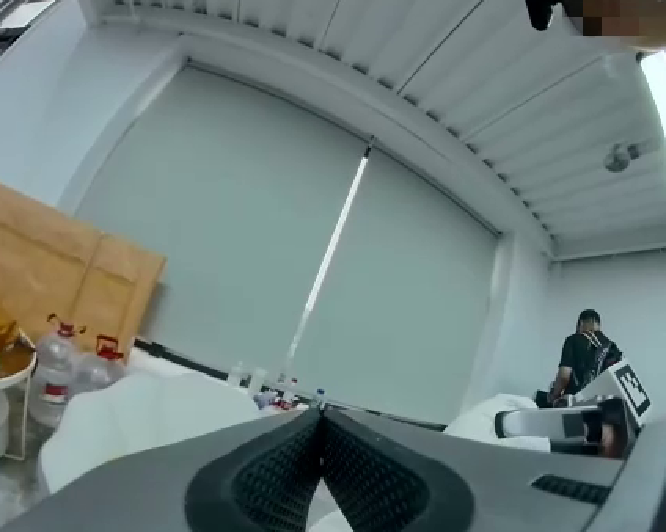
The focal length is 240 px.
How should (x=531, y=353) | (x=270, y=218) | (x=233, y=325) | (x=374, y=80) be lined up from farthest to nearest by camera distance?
(x=531, y=353)
(x=374, y=80)
(x=270, y=218)
(x=233, y=325)

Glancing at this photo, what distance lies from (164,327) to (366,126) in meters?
2.414

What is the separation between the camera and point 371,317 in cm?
190.5

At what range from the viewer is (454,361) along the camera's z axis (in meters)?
2.148

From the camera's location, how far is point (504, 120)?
5.877ft

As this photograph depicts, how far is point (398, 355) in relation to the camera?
6.347ft

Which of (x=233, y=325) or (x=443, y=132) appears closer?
(x=233, y=325)

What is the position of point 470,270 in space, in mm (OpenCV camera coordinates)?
(1491, 28, 2409)

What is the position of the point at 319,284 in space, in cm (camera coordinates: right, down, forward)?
(-10.1, 14.3, 180.5)

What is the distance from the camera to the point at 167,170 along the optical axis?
1.549 meters

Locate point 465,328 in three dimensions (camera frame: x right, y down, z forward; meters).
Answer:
(1.393, 0.630, 2.262)

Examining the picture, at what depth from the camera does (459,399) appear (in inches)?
82.95

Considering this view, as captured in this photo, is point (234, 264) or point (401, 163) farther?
point (401, 163)

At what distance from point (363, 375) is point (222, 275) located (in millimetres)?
1345

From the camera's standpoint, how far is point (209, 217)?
160.7 centimetres

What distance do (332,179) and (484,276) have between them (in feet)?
6.507

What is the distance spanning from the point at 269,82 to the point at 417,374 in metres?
3.029

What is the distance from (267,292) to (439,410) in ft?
6.537

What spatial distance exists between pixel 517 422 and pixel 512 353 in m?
2.899

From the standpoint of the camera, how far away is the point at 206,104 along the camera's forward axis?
1.742m

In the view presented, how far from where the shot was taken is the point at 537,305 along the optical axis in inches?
99.10

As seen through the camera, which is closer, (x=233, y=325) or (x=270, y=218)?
(x=233, y=325)

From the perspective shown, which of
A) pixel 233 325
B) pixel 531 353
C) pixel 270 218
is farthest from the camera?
pixel 531 353
